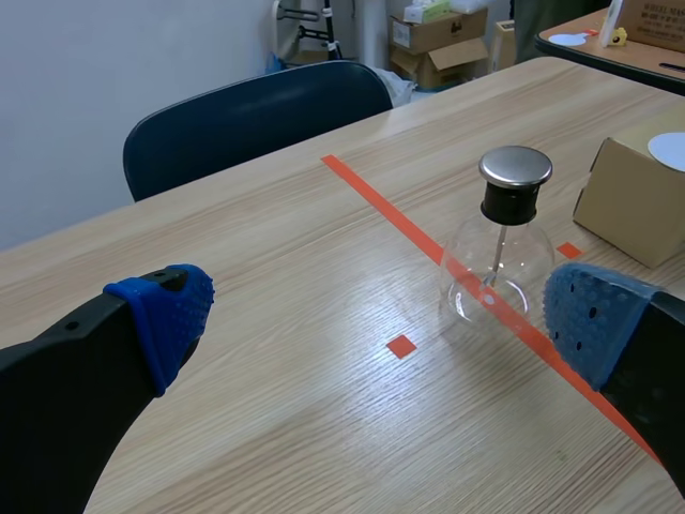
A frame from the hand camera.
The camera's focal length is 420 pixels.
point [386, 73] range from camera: 216 centimeters
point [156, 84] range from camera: 145 centimeters
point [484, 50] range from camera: 218 centimeters
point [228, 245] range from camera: 49 centimeters
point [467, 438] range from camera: 32 centimeters
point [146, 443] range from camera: 33 centimeters
